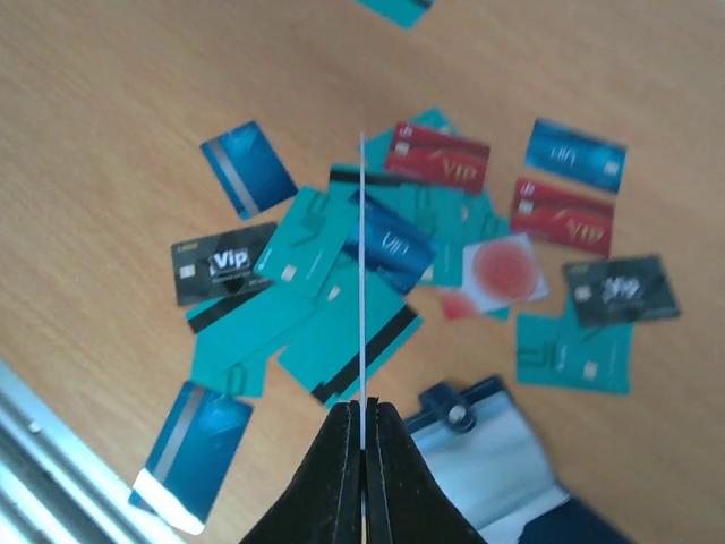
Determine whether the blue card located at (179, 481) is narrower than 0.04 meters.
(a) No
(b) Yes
a
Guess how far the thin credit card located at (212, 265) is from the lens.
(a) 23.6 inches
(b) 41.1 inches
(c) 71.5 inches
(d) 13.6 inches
d
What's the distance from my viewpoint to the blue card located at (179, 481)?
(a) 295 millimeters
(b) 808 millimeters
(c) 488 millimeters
a
